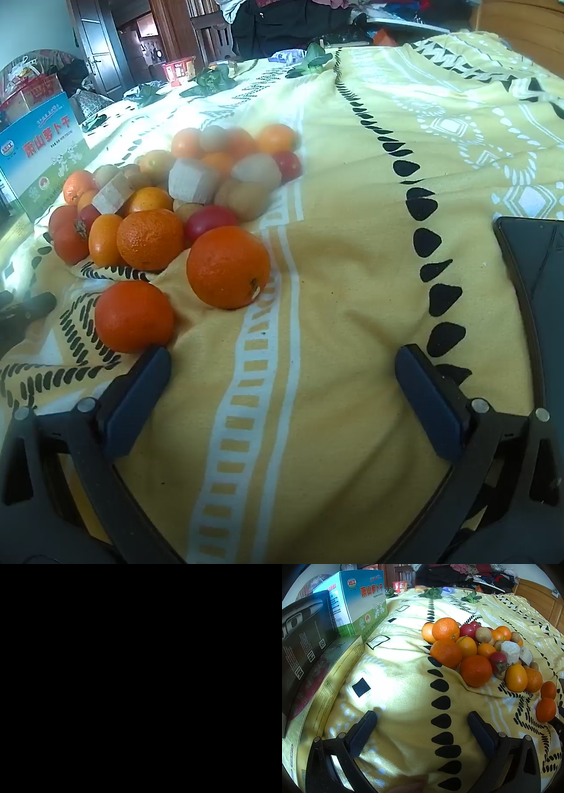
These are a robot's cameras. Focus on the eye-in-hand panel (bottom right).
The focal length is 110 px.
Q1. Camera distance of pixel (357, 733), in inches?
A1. 2.4 inches

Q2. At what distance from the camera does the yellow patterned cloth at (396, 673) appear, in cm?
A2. 11.8 centimeters

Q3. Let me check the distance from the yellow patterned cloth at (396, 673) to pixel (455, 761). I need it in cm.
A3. 10.4 centimeters

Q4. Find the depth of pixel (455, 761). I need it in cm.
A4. 6.5 centimeters

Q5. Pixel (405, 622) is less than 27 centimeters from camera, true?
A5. yes

